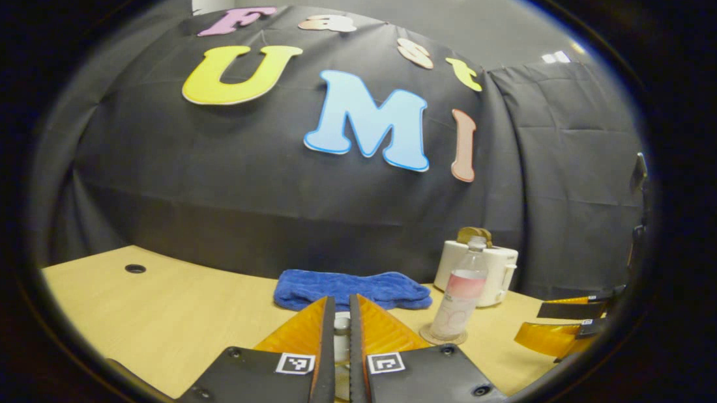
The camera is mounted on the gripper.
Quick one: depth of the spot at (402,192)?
Roughly 599 mm.
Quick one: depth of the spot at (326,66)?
Roughly 559 mm.
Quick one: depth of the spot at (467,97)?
Roughly 755 mm.
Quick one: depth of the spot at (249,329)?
Roughly 225 mm.
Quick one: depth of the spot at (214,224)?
Roughly 427 mm.
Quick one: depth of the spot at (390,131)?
Roughly 598 mm.
